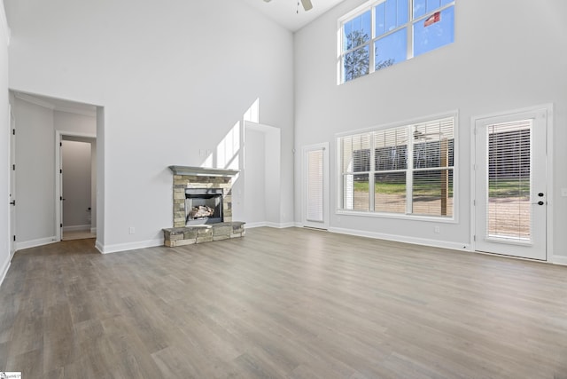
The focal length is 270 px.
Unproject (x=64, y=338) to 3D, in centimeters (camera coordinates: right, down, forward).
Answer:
(-162, 110, 201)

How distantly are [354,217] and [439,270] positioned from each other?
3002mm

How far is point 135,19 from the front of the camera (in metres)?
5.07

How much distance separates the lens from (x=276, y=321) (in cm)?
225

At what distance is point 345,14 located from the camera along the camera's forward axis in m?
6.83

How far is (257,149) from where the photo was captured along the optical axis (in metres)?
8.22

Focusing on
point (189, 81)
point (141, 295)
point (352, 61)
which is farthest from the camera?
point (352, 61)

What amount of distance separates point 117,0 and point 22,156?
11.2 feet

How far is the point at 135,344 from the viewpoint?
1922mm

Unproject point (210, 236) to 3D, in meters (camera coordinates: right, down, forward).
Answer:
(-1.55, 0.99, 5.77)

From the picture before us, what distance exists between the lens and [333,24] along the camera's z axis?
7.12 meters

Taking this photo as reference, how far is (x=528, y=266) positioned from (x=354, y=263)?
240 centimetres

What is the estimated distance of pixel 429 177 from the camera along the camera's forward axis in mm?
5395

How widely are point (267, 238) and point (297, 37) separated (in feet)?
19.7

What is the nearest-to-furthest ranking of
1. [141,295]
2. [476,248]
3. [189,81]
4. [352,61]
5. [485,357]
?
[485,357] → [141,295] → [476,248] → [189,81] → [352,61]

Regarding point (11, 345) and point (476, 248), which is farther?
point (476, 248)

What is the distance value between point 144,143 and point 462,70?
6005mm

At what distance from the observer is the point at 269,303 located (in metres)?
2.62

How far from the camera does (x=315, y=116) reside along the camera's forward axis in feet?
24.9

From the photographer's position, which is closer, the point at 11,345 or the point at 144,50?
the point at 11,345

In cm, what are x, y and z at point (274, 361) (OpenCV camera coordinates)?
(-6, 109, 173)

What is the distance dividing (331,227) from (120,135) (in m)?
5.15

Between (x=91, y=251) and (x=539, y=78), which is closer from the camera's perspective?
(x=539, y=78)
